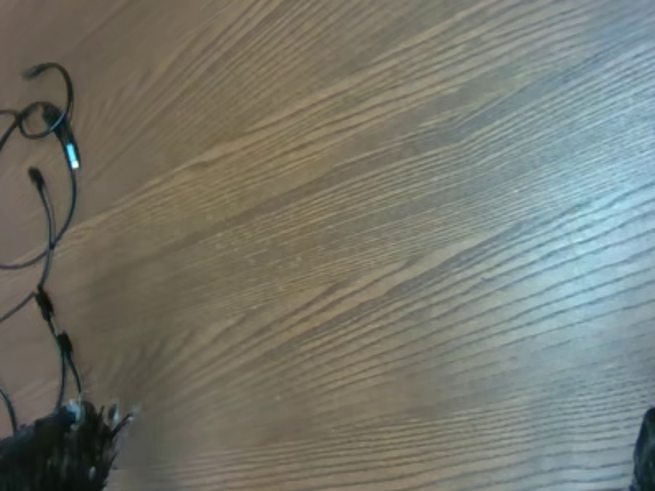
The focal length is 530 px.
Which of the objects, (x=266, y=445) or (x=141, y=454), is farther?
(x=141, y=454)

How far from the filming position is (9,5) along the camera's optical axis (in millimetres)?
760

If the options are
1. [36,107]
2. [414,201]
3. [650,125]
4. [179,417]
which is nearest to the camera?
[650,125]

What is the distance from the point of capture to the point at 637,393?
315 mm

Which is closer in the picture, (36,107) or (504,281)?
(504,281)

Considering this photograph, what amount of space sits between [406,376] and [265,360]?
14.2 centimetres

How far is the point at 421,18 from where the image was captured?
0.40 meters

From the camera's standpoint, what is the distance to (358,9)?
0.44 meters

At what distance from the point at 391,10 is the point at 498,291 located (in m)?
0.24

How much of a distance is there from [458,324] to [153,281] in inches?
13.36

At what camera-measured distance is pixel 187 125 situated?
552 mm

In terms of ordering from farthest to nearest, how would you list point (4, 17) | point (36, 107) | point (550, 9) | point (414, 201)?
point (4, 17) > point (36, 107) > point (414, 201) > point (550, 9)

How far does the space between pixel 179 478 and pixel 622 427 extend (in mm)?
424

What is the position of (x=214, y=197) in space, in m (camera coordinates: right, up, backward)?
(-0.108, 0.046, -0.529)

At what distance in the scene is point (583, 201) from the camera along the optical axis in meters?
0.33

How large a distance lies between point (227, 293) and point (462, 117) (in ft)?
0.90

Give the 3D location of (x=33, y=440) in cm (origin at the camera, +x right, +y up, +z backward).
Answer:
(-4.1, -2.7, -7.9)

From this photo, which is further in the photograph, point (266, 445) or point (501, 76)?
point (266, 445)

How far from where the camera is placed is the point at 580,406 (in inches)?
13.18

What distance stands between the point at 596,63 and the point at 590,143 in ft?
0.17

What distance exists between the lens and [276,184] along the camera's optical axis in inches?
19.05

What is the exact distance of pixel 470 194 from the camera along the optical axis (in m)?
0.38

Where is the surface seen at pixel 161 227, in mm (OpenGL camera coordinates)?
(-171, 19, -573)
